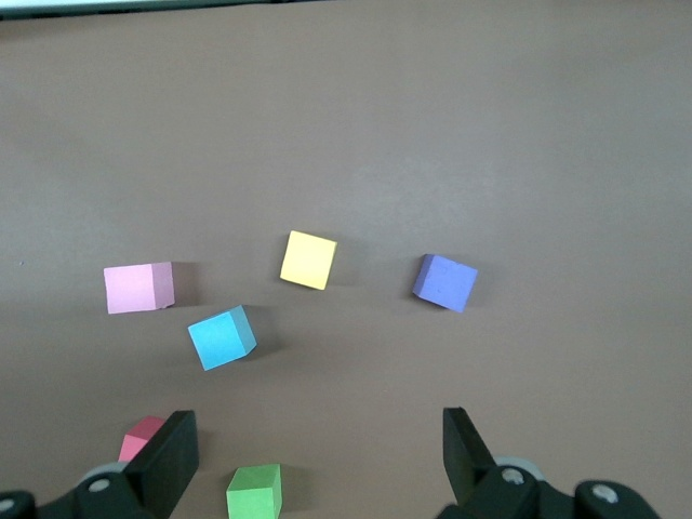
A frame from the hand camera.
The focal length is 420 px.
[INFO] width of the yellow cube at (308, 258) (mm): 58
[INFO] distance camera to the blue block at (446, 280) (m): 0.52
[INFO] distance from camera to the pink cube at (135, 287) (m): 0.52
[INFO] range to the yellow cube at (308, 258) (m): 0.53
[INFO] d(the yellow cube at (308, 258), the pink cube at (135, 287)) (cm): 22
